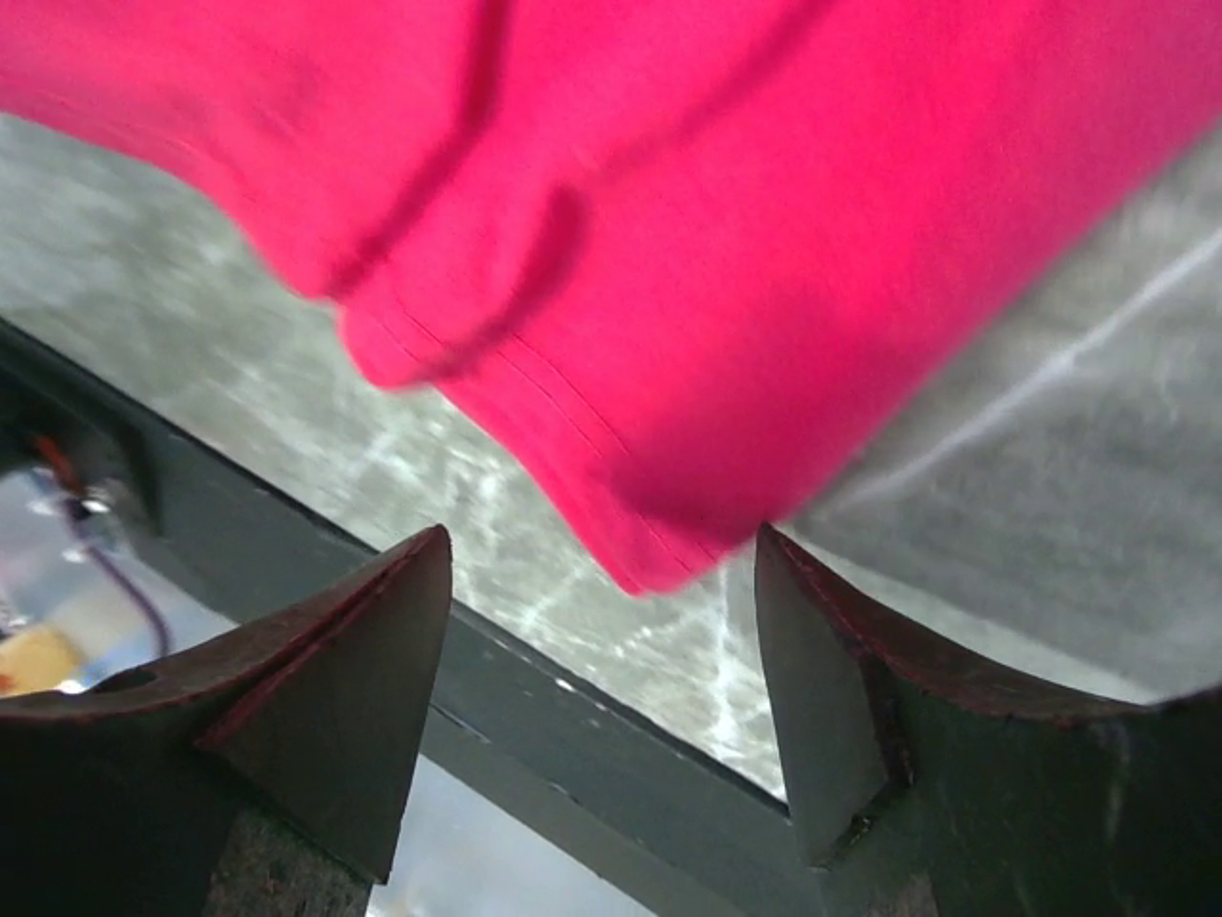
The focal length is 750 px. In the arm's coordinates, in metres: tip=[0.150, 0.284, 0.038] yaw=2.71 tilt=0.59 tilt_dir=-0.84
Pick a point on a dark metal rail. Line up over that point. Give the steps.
Dark metal rail: at (571, 746)
Spot straight below the gripper: (649, 494)
Offset right in the picture ≈ -0.032 m
Offset up in the picture ≈ -0.132 m
Picture right, in the arm's axes = (cos(yaw), sin(yaw)) = (cos(2.71), sin(2.71)) = (-0.908, 0.418)
Picture up, in the arm's axes = (-sin(yaw), cos(yaw)) = (-0.418, -0.908)
Move = offset right * picture right + offset up * picture up = -0.032 * (-0.908, 0.418) + (-0.132) * (-0.418, -0.908) = (0.084, 0.106) m
New position = tip + move = (0.150, 0.284) + (0.084, 0.106) = (0.234, 0.390) m
Length of the move = sqrt(0.084^2 + 0.106^2) = 0.135 m
Already lined up (within 0.02 m)? 0.135 >= 0.02, so no
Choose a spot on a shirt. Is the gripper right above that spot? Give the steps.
Shirt: at (726, 249)
Spot straight below the gripper: (649, 494)
Offset right in the picture ≈ 0.013 m
Offset up in the picture ≈ 0.056 m
Picture right, in the arm's axes = (cos(yaw), sin(yaw)) = (cos(2.71), sin(2.71)) = (-0.908, 0.418)
Picture up, in the arm's axes = (-sin(yaw), cos(yaw)) = (-0.418, -0.908)
Move = offset right * picture right + offset up * picture up = 0.013 * (-0.908, 0.418) + 0.056 * (-0.418, -0.908) = (-0.035, -0.045) m
New position = tip + move = (0.150, 0.284) + (-0.035, -0.045) = (0.115, 0.239) m
Length of the move = sqrt((-0.035)^2 + (-0.045)^2) = 0.057 m
Lined up (within 0.02 m)? 0.057 >= 0.02, so no
